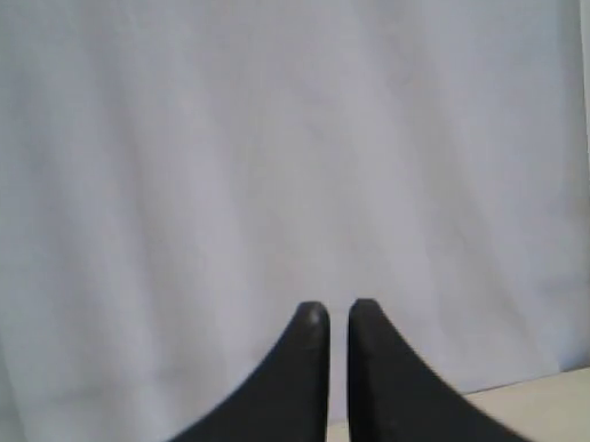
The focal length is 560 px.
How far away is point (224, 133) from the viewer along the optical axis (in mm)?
668

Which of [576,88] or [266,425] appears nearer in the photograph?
[266,425]

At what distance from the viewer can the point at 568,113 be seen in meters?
0.668

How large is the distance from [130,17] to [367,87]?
282 millimetres

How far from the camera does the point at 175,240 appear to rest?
689 mm

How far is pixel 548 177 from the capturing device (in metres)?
0.675

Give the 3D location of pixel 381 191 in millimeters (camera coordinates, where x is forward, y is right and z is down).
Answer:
(671, 104, -36)

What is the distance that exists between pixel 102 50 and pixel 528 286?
57.8cm

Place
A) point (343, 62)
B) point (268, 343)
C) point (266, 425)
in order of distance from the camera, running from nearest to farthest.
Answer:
point (266, 425) → point (343, 62) → point (268, 343)

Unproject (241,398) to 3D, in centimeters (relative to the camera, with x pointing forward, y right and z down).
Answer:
(7.7, -0.7, 2.4)

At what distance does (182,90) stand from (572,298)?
1.762 ft

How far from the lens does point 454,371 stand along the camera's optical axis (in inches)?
27.38

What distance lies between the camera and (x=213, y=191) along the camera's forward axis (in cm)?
67.8

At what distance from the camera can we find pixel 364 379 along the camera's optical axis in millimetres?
89

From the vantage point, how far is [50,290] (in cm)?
70.6

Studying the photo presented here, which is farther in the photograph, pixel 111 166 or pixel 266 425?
pixel 111 166

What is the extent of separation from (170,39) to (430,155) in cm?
33.1

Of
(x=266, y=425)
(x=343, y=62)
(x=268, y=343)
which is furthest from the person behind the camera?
(x=268, y=343)

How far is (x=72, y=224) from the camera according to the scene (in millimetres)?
692

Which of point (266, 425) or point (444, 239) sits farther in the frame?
point (444, 239)

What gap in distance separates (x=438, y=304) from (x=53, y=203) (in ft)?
1.571

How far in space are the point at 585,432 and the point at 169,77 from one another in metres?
0.589

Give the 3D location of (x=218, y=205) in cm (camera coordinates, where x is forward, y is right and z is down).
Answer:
(68.0, -9.1, -1.9)
